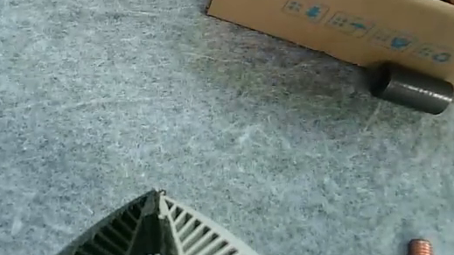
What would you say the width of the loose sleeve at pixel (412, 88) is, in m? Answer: about 0.017m
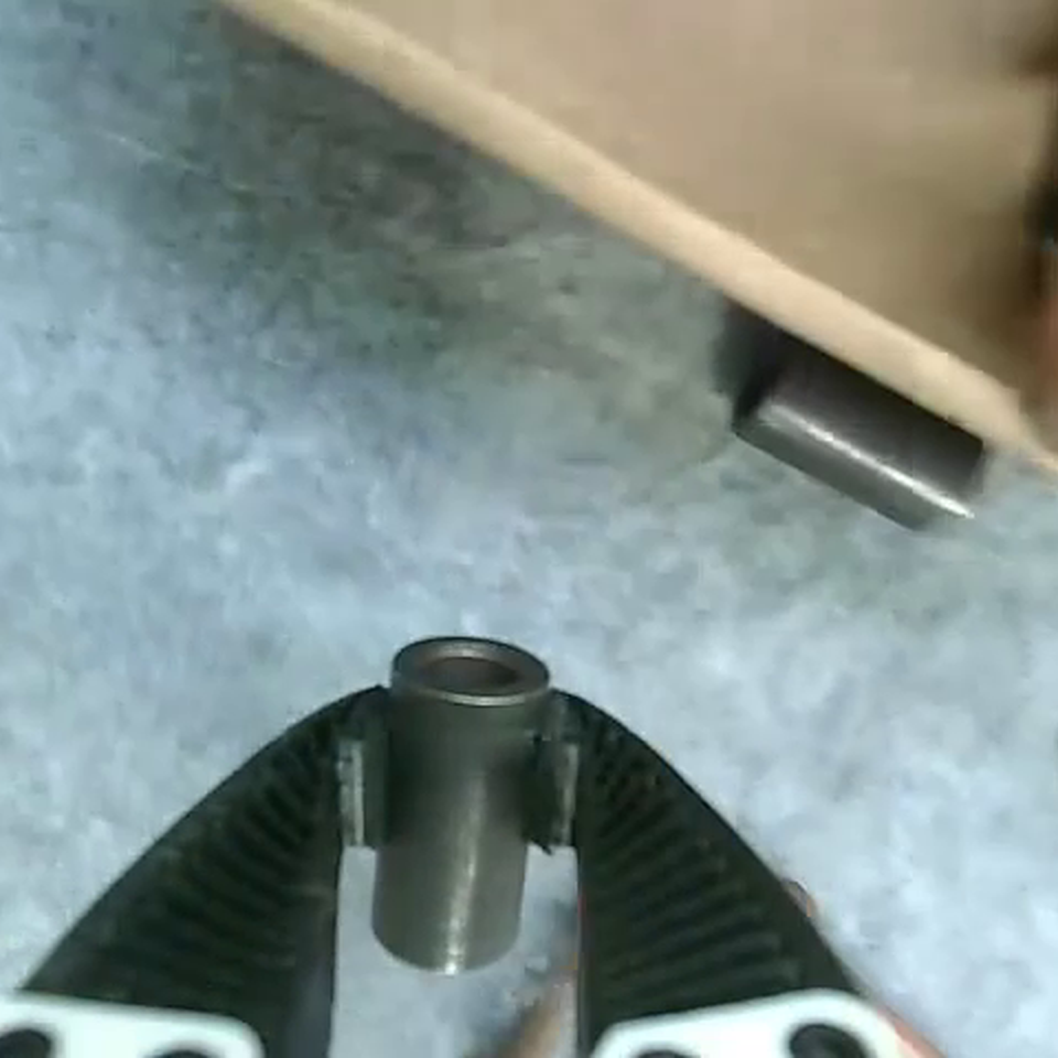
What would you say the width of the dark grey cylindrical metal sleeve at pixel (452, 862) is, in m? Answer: about 0.016m
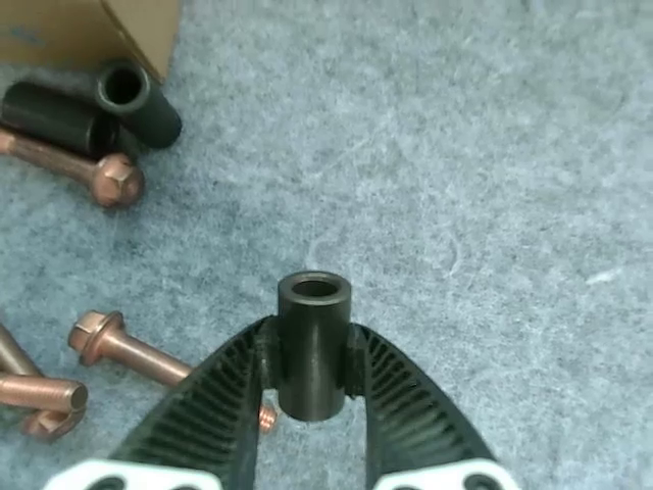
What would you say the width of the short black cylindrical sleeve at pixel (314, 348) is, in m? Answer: about 0.016m
